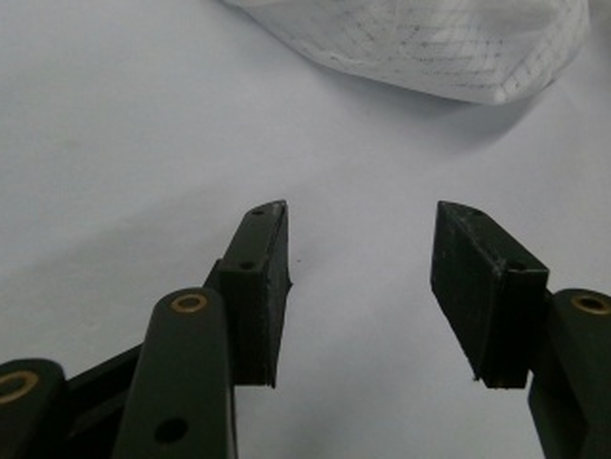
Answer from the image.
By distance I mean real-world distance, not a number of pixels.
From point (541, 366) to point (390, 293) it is 8 cm.
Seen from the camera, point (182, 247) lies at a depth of 14 cm.
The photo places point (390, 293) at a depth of 15 cm.
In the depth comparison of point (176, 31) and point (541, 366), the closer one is point (541, 366).
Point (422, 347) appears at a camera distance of 15 cm.
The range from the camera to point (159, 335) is 6 cm.
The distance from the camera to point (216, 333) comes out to 6 cm.
